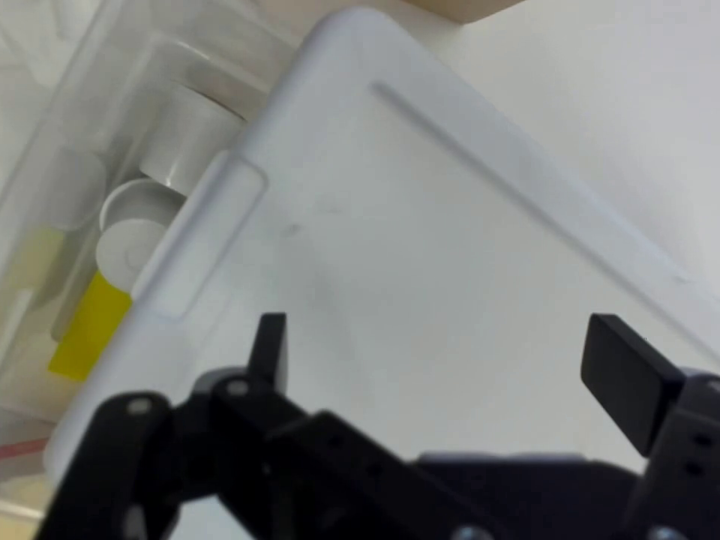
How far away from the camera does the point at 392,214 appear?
17.3 centimetres

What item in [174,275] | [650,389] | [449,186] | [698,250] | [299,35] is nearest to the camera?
[650,389]

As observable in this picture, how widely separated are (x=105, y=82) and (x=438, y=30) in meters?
0.195

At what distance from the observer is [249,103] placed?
0.992ft

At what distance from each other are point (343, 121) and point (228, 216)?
0.044 metres

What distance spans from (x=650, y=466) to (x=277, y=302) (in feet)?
0.359

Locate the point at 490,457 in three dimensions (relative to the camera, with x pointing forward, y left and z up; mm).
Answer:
(99, -23, -33)

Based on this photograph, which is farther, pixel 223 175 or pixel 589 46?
pixel 589 46

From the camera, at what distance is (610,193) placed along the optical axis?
15.84 inches

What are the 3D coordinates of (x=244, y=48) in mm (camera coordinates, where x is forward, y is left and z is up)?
(296, 63, 120)

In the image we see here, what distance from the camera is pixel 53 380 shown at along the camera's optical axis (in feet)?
0.953

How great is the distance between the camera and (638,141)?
0.403 metres

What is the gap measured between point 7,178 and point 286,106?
0.190m

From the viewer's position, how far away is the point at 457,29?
338mm

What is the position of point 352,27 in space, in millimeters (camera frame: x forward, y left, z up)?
(157, 2, 69)

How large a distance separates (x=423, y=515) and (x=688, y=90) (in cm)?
43.8

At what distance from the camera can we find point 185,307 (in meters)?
0.157

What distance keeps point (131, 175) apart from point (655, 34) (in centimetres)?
35.9

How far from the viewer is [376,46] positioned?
0.159m

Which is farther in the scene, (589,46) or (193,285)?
(589,46)

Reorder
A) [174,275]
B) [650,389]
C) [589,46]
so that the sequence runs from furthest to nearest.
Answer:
[589,46]
[174,275]
[650,389]

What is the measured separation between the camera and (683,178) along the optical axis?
0.426 metres

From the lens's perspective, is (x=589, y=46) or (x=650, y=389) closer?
(x=650, y=389)
